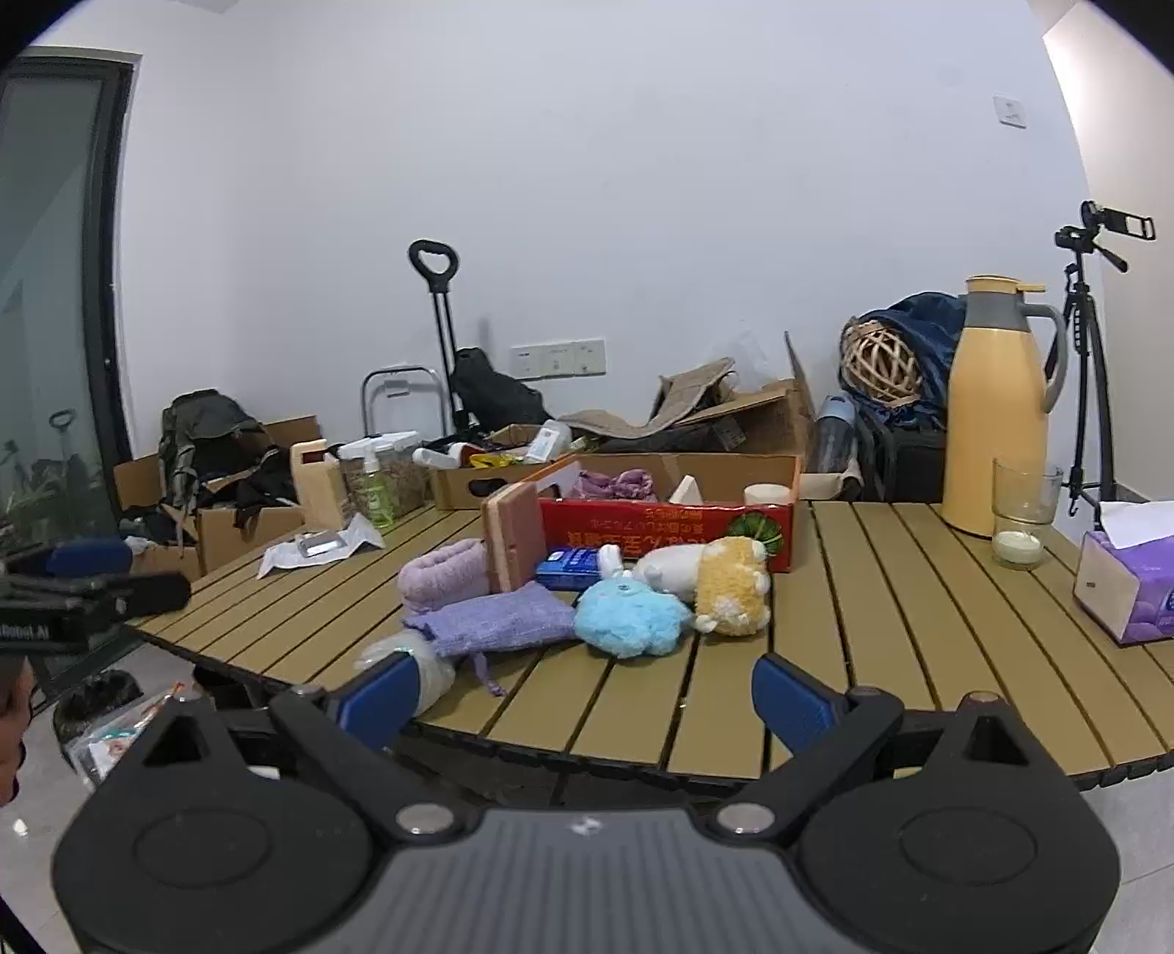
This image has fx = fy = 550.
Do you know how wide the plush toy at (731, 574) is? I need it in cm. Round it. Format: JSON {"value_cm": 6}
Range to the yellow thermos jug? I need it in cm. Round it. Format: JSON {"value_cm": 47}
